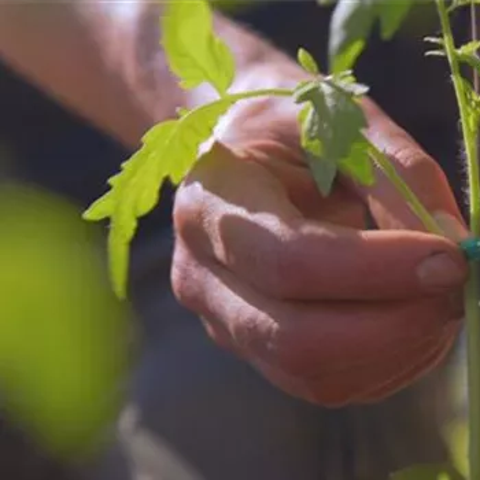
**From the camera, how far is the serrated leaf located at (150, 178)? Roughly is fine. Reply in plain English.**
21 in or so.

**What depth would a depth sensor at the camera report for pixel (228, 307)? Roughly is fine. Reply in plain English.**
The camera is 24 in from pixel (228, 307).

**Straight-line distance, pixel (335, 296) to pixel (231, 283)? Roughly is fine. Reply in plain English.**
Just about 2 in.

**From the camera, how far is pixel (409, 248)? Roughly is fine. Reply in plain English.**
Roughly 22 in.

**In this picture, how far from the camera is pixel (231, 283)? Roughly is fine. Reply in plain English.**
Close to 24 in.

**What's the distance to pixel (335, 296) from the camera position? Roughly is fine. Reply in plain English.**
It's about 23 in away.

